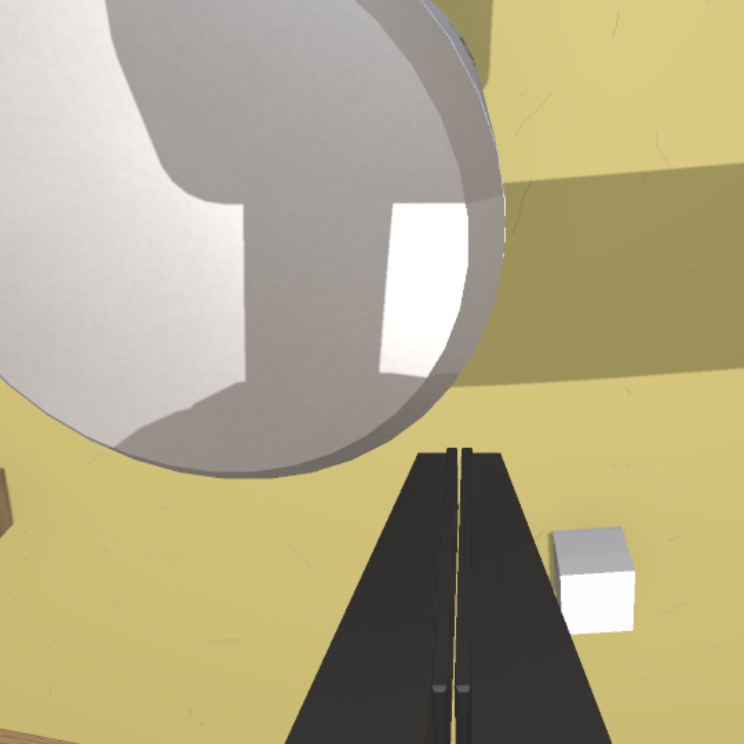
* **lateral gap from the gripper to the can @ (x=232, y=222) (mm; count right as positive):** -23
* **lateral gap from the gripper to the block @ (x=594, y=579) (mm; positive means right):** 43
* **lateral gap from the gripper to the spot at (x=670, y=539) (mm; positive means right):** 74
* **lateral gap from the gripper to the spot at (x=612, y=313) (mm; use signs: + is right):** 44
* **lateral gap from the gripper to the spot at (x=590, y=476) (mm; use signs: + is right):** 43
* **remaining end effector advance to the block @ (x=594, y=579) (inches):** 3.2
